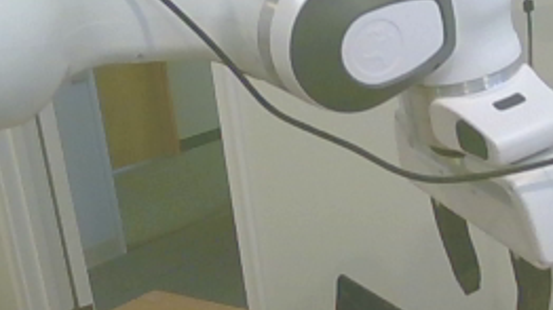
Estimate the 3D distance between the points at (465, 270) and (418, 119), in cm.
18.1
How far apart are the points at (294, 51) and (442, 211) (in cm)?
25.1
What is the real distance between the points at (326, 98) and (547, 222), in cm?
16.3
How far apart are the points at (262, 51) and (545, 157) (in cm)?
19.1
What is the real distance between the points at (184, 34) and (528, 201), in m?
0.25
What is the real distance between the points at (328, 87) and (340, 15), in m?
0.04
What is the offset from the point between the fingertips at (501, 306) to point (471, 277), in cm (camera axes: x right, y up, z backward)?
-1.7, 2.1, -3.0
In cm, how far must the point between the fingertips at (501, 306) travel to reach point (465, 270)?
4.4
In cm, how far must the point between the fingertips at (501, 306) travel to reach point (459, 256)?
5.3
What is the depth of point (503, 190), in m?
0.56
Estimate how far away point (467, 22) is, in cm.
52.3
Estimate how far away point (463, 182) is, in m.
0.61
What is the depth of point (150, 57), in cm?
56.0
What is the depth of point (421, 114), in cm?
57.0
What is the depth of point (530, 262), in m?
0.58
